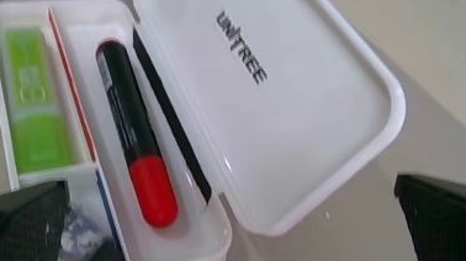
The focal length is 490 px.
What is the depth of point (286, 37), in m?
0.207
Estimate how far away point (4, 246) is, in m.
0.070
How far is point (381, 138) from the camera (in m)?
0.167
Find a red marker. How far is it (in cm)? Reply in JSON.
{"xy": [137, 142], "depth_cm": 24.9}
